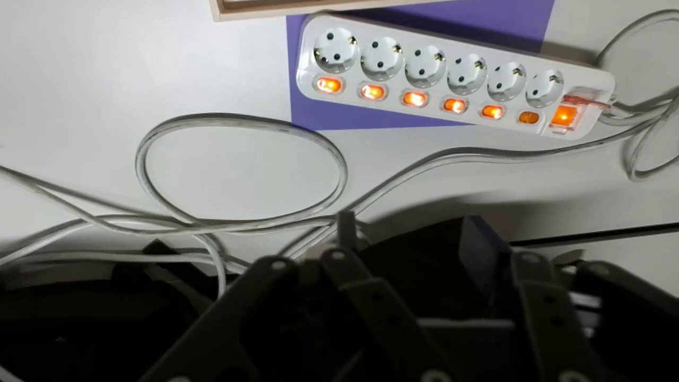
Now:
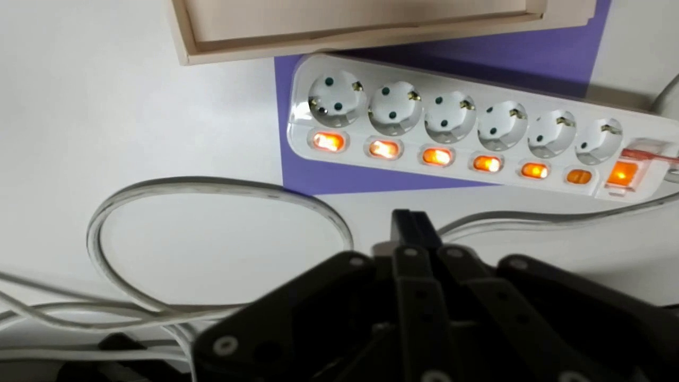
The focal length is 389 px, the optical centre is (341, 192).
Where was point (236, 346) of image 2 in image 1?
on the gripper
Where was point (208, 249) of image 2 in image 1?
[230, 173]
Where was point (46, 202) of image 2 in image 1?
[103, 132]
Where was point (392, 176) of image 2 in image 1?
[378, 114]
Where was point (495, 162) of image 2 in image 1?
[459, 104]
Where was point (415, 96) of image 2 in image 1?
[398, 49]
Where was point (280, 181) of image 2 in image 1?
[289, 118]
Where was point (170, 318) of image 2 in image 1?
[200, 228]
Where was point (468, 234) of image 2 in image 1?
[442, 164]
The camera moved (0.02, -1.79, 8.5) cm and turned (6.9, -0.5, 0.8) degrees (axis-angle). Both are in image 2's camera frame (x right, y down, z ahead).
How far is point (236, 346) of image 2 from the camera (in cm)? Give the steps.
Match in image 1: it moves with the camera, so can't triangulate
Depth ≈ 8.5 cm
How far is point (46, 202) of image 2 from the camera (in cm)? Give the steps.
Match in image 1: (103, 132)
Lens distortion: small
Without the rotation = (103, 132) rotated by (-6.9, 0.5, -0.8) degrees = (110, 183)
Parallax in x = 110 − 46 = 64 px
Pixels from centre = 110 − 341 = -231 px
Depth = (focal length × move right − pixels from centre × move ahead) / parallax = (389 × 0.02 − (-231) × 8.5) / 64 = (7.78 − (-1963.5)) / 64 = 1971.28 / 64 = 30.8 cm
